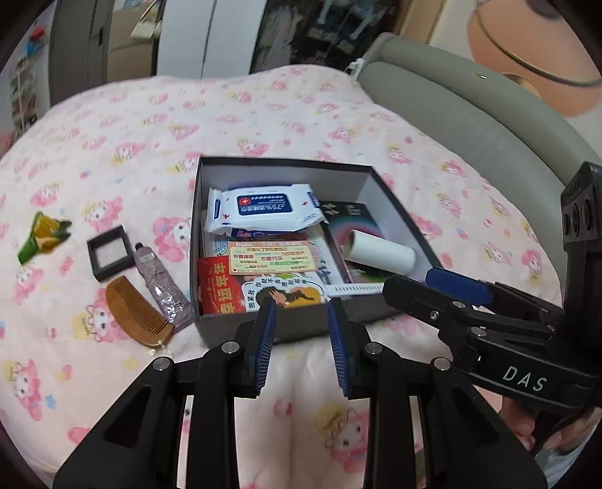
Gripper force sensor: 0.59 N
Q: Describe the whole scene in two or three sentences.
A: A dark open box filled with packets, printed items and a white roll sits on a bed with a pink cartoon-print cover. A wooden comb, a tube-like item, a black square frame and a crumpled green and yellow item lie to its left. Black gripper fingers reach in from the bottom, and another black gripper marked DAS comes in from the right.
Q: distance camera point 413,244
In cm, please. Number only.
A: 31.8
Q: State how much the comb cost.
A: I can't tell the comb's price from a photo.
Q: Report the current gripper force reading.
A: 0.59 N
Q: Range to the pink bed cover located at 151,124, in cm? Number only.
A: 49.9
Q: Estimate the distance between the camera and the wooden comb located at 134,310. In cm, please. Number only.
A: 22.2
Q: Along the camera's viewing axis, how much farther is the small black square case located at 110,252 than the dark box located at 295,325, in cm? Number only.
A: 3.9
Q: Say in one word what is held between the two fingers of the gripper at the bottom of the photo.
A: Nothing
